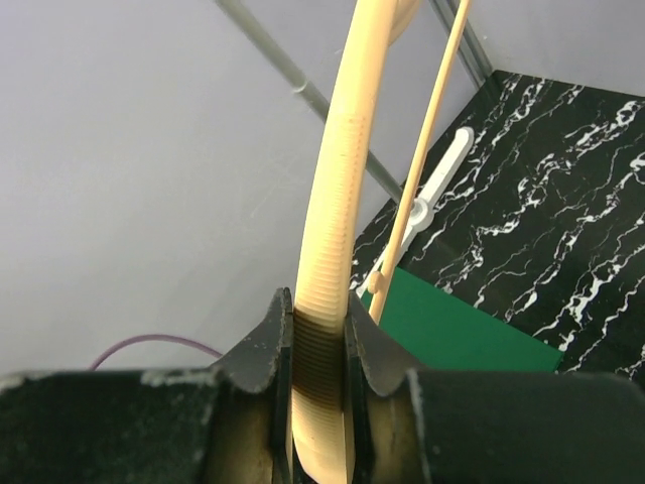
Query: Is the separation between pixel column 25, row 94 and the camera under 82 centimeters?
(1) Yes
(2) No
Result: 1
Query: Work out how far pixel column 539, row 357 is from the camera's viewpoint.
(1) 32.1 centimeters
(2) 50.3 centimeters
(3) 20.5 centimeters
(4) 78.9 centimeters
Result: 2
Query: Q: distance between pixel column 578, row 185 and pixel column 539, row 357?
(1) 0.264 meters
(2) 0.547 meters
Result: 1
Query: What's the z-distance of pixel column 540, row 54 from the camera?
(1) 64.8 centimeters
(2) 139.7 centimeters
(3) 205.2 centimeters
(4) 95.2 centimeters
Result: 1
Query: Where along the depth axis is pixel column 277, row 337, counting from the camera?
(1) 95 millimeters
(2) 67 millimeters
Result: 1
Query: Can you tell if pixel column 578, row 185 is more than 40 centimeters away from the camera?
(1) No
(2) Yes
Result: 2
